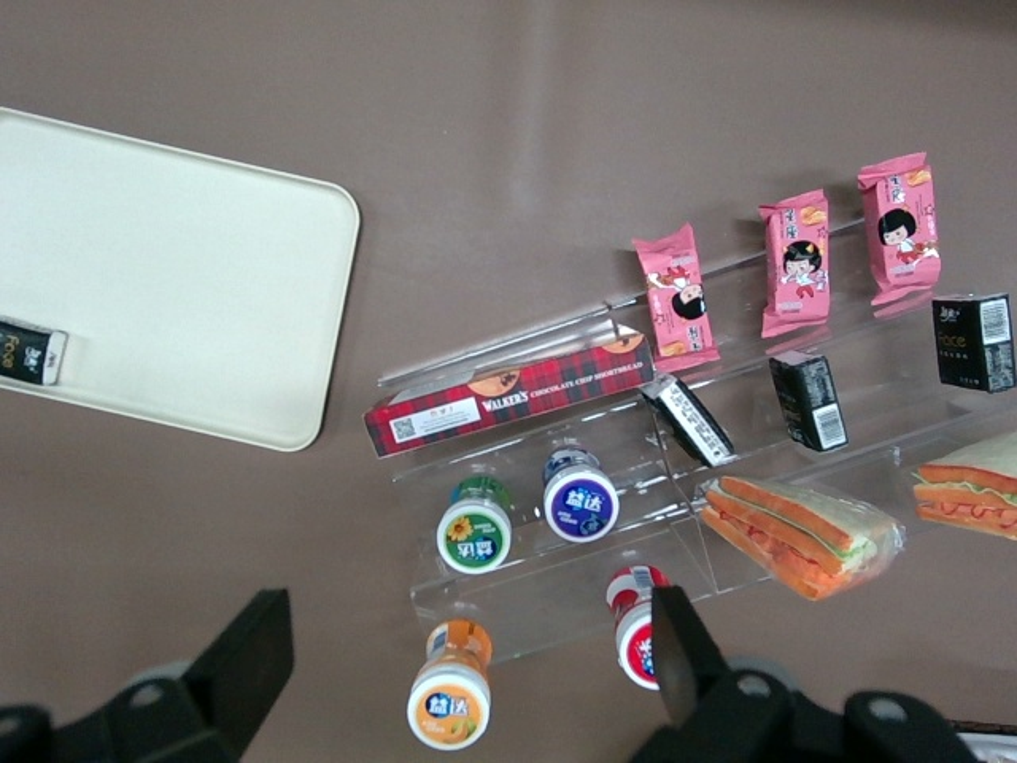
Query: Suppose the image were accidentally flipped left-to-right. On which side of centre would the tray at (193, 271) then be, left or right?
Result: right
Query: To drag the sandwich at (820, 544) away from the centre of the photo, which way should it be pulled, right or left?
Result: right
